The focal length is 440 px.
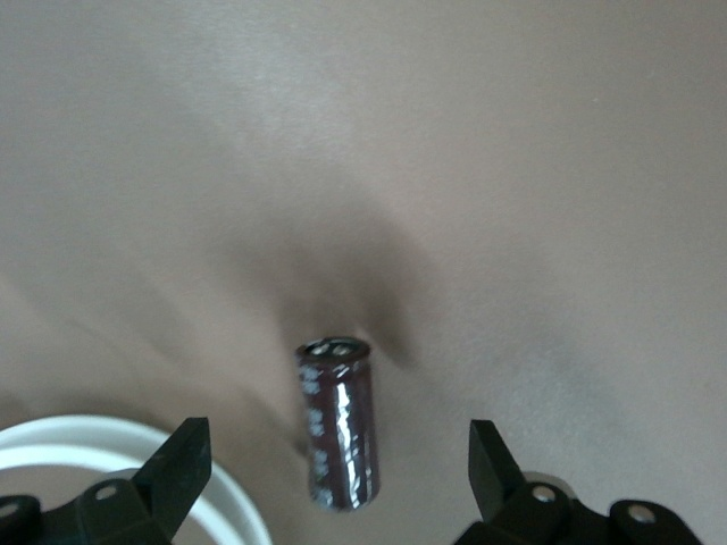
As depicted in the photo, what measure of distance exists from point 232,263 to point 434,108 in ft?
0.330

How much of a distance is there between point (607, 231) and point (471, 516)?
140 millimetres

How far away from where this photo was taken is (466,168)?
173 mm

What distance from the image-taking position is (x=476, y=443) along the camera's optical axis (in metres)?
0.140

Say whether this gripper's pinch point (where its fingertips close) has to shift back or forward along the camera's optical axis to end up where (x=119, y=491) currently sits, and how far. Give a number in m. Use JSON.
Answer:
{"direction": "back", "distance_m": 0.059}

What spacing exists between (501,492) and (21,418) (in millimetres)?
198

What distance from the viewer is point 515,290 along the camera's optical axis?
0.183 meters

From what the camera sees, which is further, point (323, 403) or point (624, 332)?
point (624, 332)

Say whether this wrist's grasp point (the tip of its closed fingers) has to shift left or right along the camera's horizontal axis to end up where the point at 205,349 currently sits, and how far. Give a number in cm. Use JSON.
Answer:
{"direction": "left", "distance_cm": 5.8}

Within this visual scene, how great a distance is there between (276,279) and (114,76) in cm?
9.8

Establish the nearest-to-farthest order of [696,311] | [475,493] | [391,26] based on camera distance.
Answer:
[475,493] → [391,26] → [696,311]

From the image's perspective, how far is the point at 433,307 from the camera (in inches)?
7.22

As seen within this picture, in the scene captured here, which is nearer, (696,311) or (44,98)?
(44,98)

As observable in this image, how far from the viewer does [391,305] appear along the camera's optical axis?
0.183 m

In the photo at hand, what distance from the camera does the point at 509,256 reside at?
7.09 inches

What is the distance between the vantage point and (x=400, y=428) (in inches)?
7.62

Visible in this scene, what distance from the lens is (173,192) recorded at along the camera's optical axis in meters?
0.172

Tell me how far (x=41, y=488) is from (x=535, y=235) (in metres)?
0.241

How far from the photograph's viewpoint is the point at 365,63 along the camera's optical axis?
6.51 inches

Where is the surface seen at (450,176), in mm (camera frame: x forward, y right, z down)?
(174, 33, -40)

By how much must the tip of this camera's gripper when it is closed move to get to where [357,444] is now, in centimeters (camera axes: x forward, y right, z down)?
(0.1, 0.7, 0.1)

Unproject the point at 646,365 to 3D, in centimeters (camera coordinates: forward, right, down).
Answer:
(19.0, 12.2, 3.8)

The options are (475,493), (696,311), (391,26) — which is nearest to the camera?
(475,493)

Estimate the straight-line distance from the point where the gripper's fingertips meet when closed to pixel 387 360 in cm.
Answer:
4.0

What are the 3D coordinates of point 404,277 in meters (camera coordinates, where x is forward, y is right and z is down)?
(0.181, 0.015, 0.000)

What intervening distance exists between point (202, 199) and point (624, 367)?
0.626ft

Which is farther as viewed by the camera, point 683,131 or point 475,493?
point 683,131
